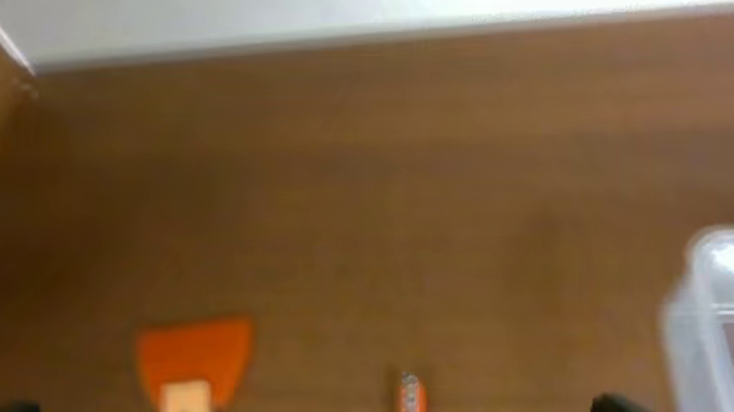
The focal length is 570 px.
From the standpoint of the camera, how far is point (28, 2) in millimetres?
593

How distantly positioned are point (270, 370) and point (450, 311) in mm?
147

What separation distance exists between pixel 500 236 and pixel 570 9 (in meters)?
0.263

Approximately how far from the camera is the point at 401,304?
1.477 feet

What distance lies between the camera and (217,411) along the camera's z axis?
1.377 ft

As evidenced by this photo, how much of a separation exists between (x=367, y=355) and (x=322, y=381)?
4.0cm

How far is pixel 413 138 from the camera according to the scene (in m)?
0.536

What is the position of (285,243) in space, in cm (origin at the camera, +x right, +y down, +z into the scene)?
(-7.2, 3.3, 49.2)

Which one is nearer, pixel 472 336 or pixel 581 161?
pixel 472 336

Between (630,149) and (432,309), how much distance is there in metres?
0.222

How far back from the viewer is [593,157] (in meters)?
0.502

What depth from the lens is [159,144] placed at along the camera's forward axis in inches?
22.58

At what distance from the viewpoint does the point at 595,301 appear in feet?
1.426

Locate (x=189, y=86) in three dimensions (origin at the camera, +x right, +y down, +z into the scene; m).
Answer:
(-0.196, -0.131, 0.614)

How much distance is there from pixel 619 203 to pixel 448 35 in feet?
0.808

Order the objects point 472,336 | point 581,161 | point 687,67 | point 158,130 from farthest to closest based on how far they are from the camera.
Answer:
1. point 158,130
2. point 687,67
3. point 581,161
4. point 472,336

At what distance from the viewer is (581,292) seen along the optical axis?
1.441 feet

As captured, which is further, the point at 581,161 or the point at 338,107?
the point at 338,107

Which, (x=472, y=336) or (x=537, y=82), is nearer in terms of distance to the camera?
(x=472, y=336)

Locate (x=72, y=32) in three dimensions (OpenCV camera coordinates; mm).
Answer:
(-335, -198, 624)

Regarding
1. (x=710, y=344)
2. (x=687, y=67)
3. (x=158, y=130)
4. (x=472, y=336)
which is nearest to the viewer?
(x=710, y=344)

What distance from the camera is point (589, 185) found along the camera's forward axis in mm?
488

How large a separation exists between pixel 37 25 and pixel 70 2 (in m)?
0.060
